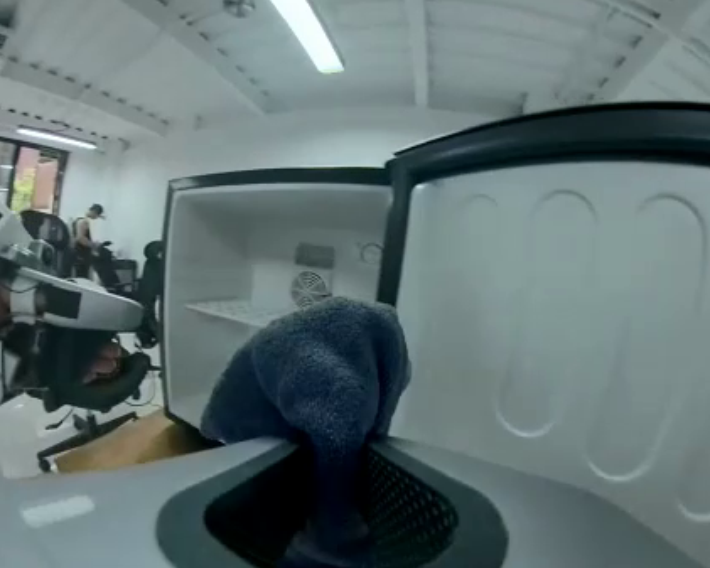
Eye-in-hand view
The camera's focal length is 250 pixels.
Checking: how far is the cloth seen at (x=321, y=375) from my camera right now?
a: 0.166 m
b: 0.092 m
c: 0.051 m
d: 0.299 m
b
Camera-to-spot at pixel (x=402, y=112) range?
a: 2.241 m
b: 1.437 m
a
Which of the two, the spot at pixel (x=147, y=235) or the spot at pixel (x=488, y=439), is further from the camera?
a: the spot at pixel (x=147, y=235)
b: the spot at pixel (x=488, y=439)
a
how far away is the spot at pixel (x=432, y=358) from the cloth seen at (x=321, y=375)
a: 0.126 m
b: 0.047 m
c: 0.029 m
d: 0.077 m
a
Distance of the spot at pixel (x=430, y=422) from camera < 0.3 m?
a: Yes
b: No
a
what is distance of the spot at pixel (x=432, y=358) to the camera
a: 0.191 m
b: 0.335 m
a
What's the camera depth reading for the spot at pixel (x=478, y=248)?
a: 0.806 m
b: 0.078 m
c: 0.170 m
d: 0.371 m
c
